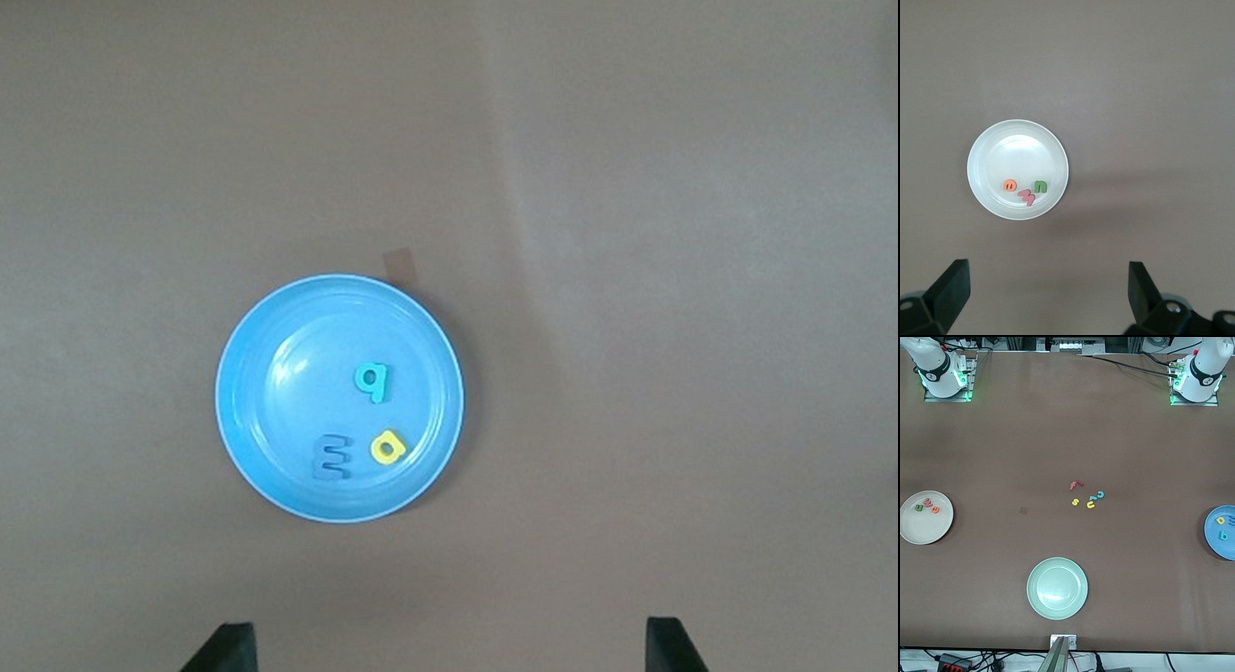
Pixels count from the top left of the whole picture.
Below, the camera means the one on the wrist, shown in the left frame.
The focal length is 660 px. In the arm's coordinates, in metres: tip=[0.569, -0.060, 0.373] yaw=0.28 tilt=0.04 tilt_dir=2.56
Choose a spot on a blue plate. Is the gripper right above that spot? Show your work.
Blue plate: pixel (274, 396)
Where the gripper would land: (496, 433)
Error right in the picture ≈ -0.182 m
Error up in the picture ≈ 0.035 m
Picture right, in the arm's axes = (cos(yaw), sin(yaw)) = (cos(0.28), sin(0.28)) = (0.961, 0.276)
Picture up, in the arm's axes = (-sin(yaw), cos(yaw)) = (-0.276, 0.961)
Move = error right × picture right + error up × picture up = -0.182 × (0.961, 0.276) + 0.035 × (-0.276, 0.961) = (-0.185, -0.017) m
Target = tip + move = (0.569, -0.060) + (-0.185, -0.017) = (0.384, -0.077) m
Distance to move = √((-0.185)² + (-0.017)²) = 0.186 m
Lined up (within 0.02 m)? 0.186 ≥ 0.02, so no
